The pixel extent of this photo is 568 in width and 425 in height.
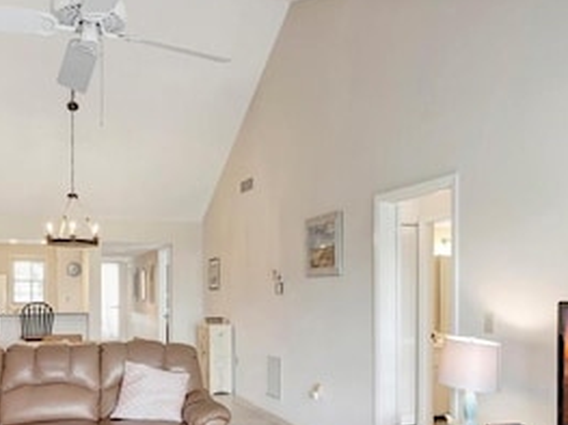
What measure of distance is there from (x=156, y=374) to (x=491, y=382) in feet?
7.17

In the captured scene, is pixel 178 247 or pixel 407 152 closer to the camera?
pixel 407 152

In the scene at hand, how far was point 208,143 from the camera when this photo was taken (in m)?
7.09

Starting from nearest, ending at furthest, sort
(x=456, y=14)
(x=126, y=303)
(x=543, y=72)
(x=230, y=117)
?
(x=543, y=72), (x=456, y=14), (x=230, y=117), (x=126, y=303)

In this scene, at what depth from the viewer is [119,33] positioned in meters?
2.95

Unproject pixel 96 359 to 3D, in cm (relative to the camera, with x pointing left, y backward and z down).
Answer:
(137, -395, 107)

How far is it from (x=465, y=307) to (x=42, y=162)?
5315mm

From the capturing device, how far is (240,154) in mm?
6977

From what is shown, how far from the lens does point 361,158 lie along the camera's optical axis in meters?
4.55

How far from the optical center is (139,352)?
4.07 metres

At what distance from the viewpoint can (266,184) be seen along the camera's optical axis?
6188mm

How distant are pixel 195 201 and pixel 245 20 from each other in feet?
10.1

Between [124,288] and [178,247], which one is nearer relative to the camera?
[178,247]

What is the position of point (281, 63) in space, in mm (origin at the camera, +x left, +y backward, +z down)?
(59, -5857, -1394)

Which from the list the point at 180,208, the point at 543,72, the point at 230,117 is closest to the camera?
the point at 543,72

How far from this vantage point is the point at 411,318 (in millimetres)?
4999

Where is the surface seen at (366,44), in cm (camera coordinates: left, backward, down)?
(-57, -455, -120)

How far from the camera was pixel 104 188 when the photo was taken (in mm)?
7419

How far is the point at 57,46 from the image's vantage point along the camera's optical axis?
5.34 meters

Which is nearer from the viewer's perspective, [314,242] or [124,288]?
[314,242]

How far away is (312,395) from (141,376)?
182 cm

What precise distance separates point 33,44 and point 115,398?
333 cm

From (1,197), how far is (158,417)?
476 cm
